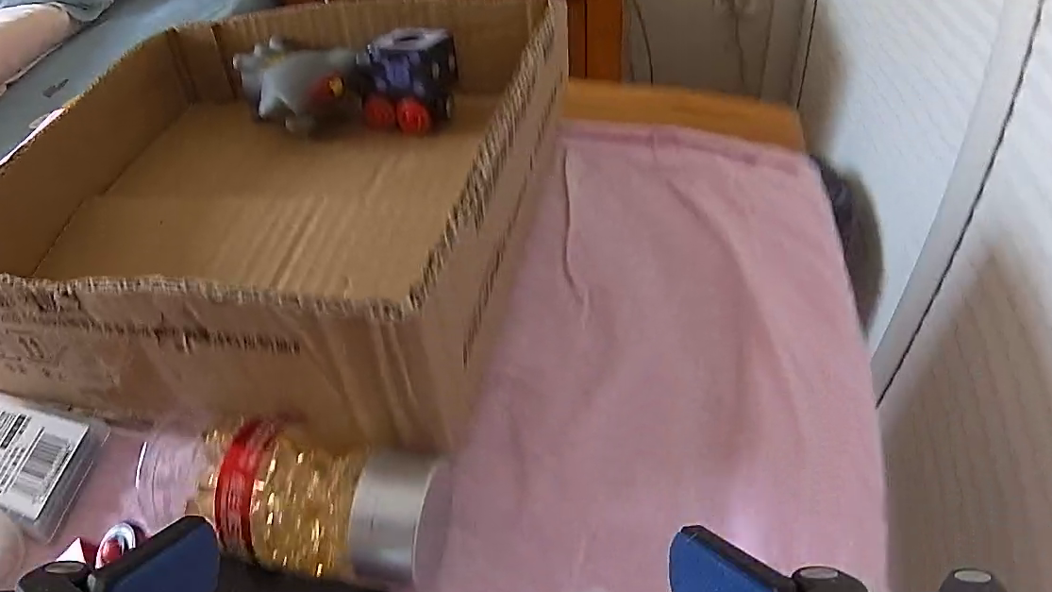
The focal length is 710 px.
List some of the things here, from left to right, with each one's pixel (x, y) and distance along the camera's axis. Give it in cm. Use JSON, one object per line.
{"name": "clear plastic bottle", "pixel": [273, 497], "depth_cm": 19.4}
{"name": "gray toy figure", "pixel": [300, 89], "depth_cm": 34.2}
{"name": "blue toy train", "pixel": [410, 74], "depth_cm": 33.0}

